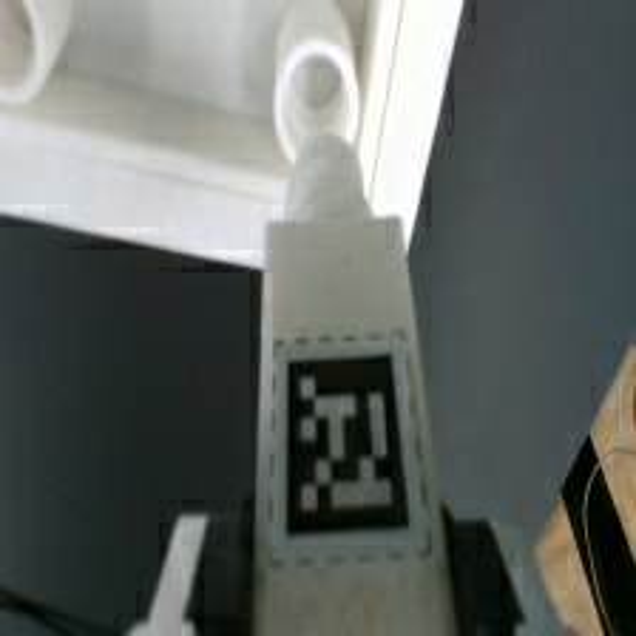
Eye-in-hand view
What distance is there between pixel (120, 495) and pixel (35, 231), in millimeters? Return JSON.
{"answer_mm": 120}
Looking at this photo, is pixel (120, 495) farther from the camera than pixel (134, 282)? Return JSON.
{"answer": true}
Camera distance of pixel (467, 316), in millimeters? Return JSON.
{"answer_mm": 253}
